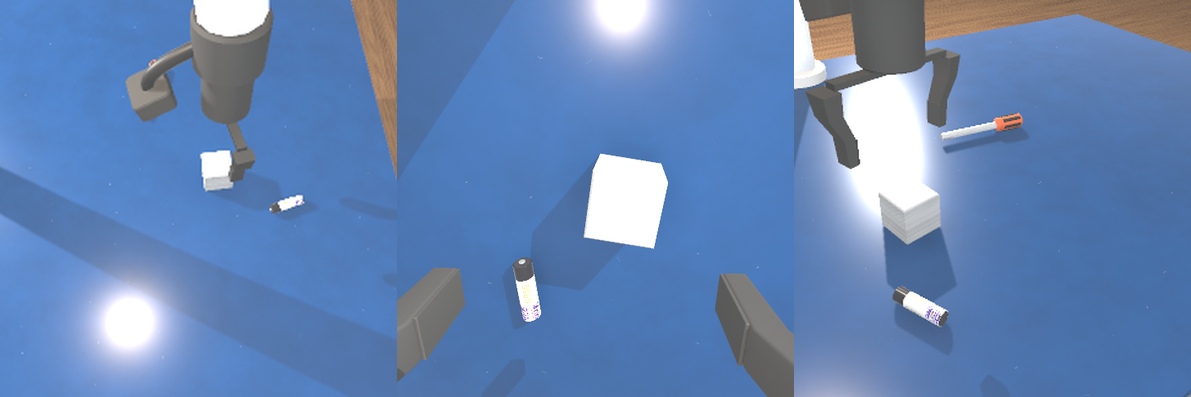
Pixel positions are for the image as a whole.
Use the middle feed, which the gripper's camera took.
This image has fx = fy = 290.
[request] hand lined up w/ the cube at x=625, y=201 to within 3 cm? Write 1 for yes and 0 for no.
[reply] 1
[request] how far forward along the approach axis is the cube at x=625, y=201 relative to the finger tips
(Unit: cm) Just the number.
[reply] 6
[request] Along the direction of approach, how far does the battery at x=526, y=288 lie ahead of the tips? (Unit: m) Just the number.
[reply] 0.10
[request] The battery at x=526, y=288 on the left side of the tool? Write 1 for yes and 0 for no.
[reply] 1
